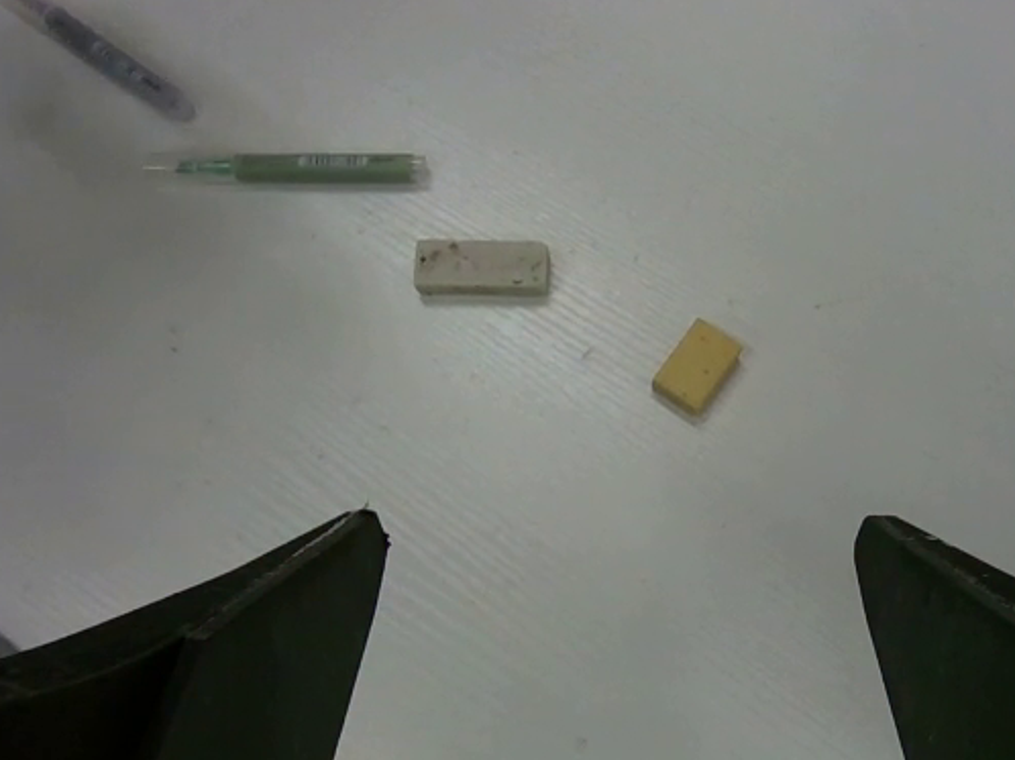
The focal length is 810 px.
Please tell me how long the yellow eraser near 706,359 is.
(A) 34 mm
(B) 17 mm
(A) 34 mm
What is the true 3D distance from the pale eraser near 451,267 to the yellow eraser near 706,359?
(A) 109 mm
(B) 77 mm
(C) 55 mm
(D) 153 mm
(A) 109 mm
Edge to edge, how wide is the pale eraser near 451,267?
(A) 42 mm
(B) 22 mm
(B) 22 mm
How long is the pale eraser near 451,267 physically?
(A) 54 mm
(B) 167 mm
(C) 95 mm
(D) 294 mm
(A) 54 mm
